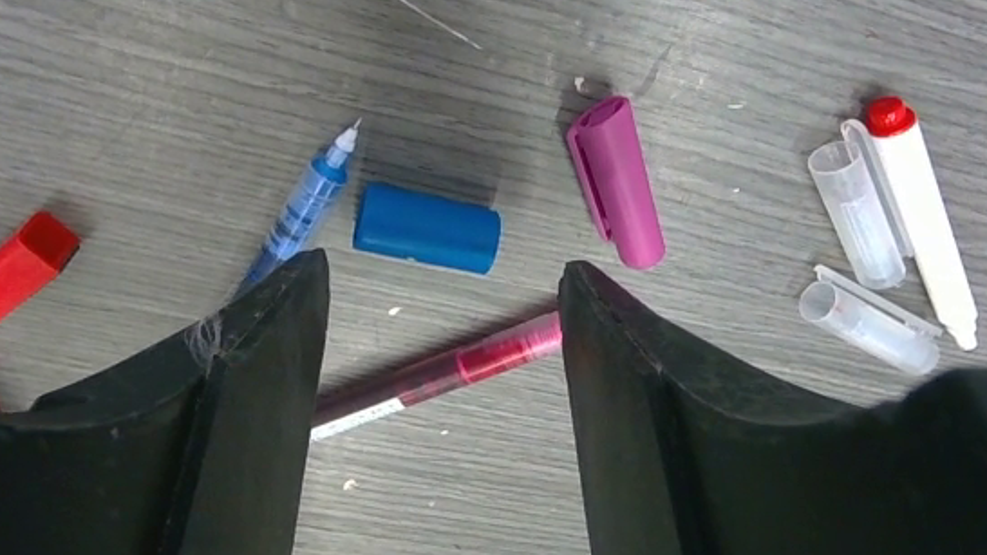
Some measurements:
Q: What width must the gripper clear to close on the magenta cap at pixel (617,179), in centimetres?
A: 1.4 centimetres
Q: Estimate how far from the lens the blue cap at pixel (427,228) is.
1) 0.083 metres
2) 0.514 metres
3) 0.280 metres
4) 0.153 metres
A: 4
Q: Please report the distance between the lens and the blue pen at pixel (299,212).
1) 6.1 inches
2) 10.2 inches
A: 1
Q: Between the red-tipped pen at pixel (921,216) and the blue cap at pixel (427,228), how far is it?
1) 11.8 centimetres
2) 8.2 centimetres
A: 1
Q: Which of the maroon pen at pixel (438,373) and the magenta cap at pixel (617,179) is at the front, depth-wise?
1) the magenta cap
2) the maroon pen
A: 1
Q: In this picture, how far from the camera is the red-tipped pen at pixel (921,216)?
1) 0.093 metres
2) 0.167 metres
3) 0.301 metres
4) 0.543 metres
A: 2
